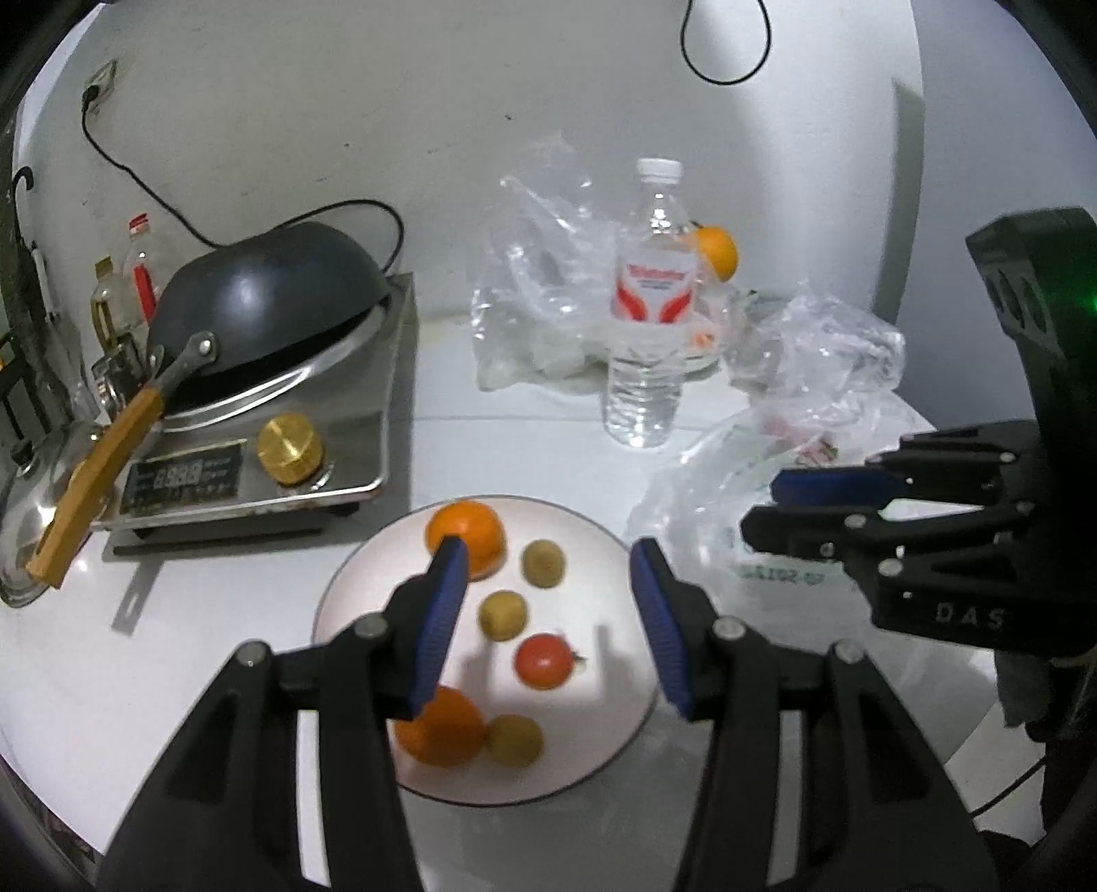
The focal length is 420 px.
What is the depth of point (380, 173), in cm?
46.4
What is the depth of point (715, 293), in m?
0.417
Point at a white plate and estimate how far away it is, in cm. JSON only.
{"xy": [588, 720], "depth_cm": 16.6}
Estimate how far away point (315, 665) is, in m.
0.069
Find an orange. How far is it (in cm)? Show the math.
Location: (474, 521)
Edge pixels: (435, 514), (504, 559)
Span in pixels = sqrt((504 - 435)^2 + (559 - 514)^2) = 82 px
Real span ≈ 4.6 cm
Depth = focal length * real span / span in pixels = 420 * 4.6 / 82 = 23.6 cm
